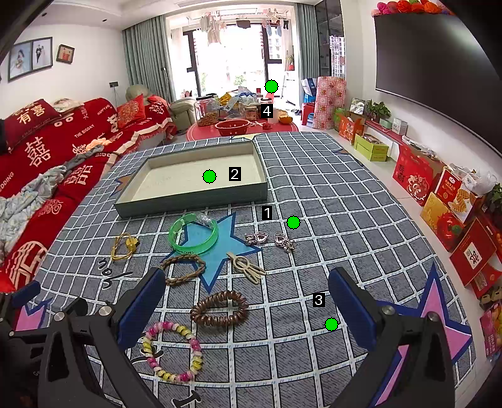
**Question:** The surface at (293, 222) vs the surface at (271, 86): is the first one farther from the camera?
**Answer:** nope

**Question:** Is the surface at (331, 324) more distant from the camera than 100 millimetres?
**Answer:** yep

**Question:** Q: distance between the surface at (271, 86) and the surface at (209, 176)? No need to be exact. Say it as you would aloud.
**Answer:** four thousand eight hundred seventy-three millimetres

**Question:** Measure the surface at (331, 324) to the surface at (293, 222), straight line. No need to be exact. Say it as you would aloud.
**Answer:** one hundred sixty-one millimetres

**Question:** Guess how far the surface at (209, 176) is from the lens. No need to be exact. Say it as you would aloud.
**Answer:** four hundred seven millimetres

